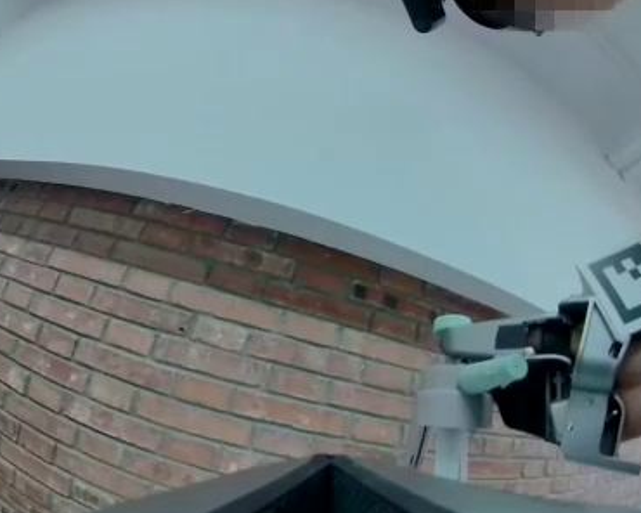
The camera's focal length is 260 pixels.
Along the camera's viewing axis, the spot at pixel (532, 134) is 85.6 centimeters out.
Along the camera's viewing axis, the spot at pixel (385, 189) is 52.1 centimeters out.
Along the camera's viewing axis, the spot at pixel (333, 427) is 43.2 centimeters out.
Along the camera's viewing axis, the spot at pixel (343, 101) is 62.4 centimeters out.
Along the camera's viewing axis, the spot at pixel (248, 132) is 52.1 centimeters out.
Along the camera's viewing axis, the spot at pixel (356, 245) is 51.4 centimeters out.
